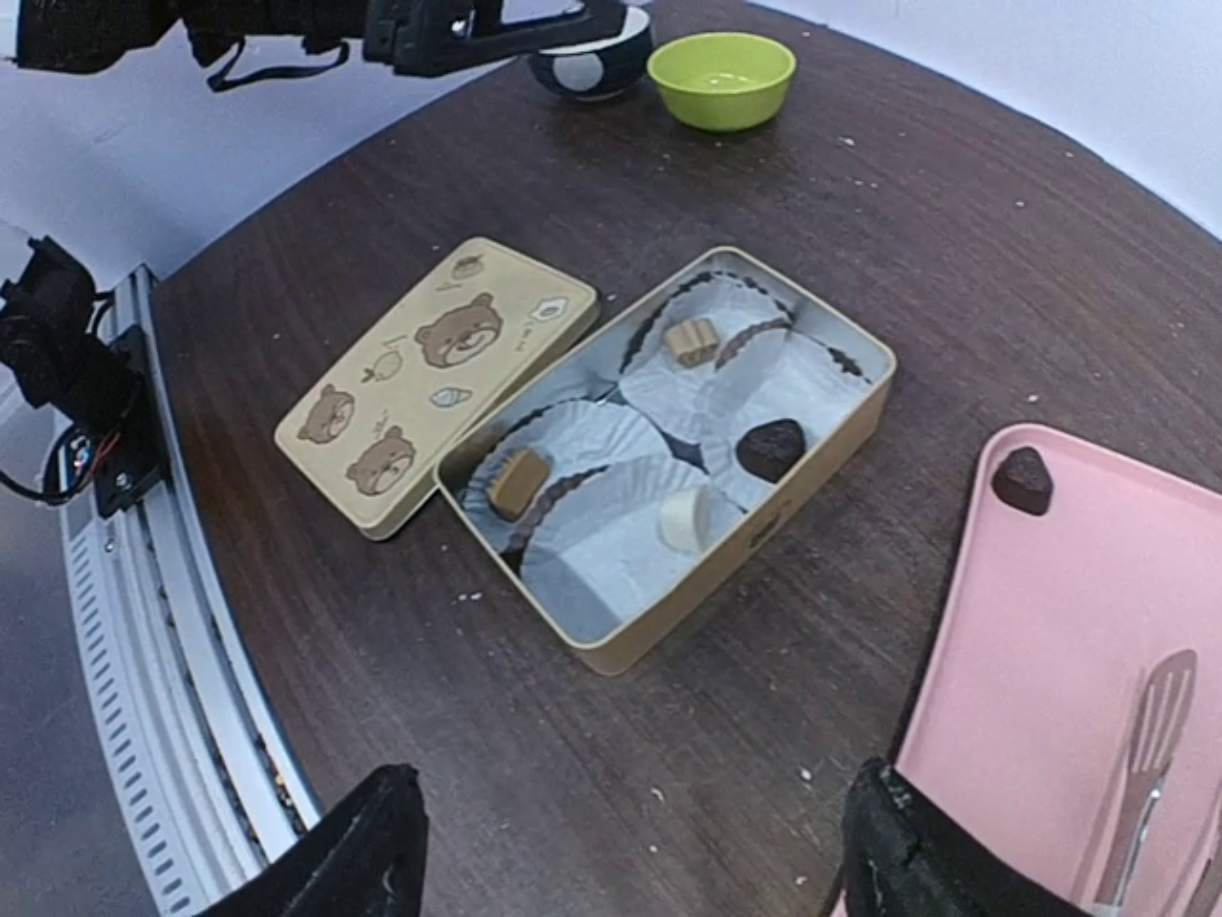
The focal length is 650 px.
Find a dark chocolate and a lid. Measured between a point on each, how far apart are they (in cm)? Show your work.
Dark chocolate: at (770, 449), depth ≈ 29.2 cm
Lid: at (493, 314), depth ≈ 37.5 cm
Offset in the image plane ≈ 16.5 cm
Depth offset = 37.5 - 29.2 = 8.3 cm
Distance = sqrt(offset in the image plane^2 + depth offset^2) = sqrt(16.5^2 + 8.3^2) = 18.5 cm
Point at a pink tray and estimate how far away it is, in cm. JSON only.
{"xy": [1066, 602], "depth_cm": 24.6}
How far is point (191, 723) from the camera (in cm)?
28.1
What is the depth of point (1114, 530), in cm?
25.7
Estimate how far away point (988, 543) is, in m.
0.268
